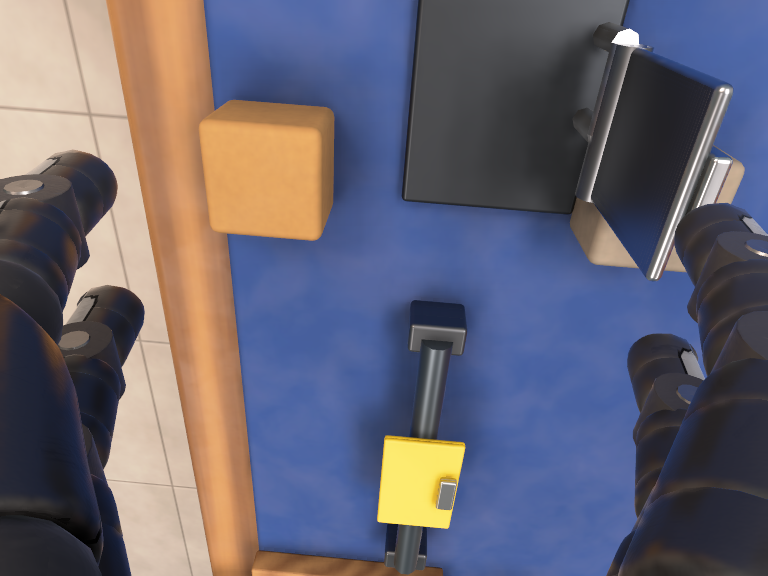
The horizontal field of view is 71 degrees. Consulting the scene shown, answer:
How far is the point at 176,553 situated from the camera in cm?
196.1

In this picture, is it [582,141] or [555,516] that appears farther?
[555,516]

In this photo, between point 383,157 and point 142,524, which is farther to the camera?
point 142,524

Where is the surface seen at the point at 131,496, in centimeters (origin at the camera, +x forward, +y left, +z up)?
(180.1, 85.1, -70.3)

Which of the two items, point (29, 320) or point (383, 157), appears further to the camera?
point (383, 157)

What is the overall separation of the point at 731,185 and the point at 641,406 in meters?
0.176

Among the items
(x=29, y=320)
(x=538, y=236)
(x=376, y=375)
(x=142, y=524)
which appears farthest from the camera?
(x=142, y=524)

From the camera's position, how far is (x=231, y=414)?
17.37 inches

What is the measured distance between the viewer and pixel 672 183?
18.2cm

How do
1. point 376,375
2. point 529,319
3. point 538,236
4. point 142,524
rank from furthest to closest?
1. point 142,524
2. point 376,375
3. point 529,319
4. point 538,236

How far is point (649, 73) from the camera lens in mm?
207

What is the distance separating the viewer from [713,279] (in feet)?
0.319

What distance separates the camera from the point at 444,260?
338mm

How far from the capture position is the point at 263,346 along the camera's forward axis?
0.384 meters

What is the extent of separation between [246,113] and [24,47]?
1.102 meters

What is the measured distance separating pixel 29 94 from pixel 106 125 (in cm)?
16.1

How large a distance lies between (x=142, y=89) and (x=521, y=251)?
0.800 feet

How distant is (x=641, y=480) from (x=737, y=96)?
0.842ft

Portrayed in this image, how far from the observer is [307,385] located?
15.77 inches

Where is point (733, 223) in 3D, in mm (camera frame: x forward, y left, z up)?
(111, -72, 13)

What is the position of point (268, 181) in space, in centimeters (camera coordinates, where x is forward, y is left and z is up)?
(26.5, 5.7, 5.3)

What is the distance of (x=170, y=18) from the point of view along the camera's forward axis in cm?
28.8

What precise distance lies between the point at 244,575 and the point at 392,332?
1.211 ft
